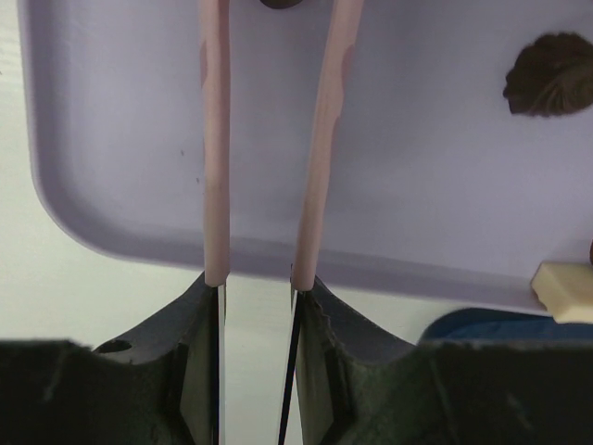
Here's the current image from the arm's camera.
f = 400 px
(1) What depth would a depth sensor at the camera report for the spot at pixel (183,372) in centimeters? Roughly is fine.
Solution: ~6cm.
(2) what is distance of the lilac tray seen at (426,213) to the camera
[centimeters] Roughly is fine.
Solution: ~18cm.
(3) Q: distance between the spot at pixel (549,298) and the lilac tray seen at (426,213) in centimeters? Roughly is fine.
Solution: ~8cm.
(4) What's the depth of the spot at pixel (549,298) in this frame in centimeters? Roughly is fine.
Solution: ~20cm.
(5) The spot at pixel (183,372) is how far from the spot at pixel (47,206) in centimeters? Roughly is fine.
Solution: ~11cm.
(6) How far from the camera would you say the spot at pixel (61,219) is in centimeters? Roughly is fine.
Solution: ~14cm.
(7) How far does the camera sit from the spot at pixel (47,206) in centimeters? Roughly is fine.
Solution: ~14cm.
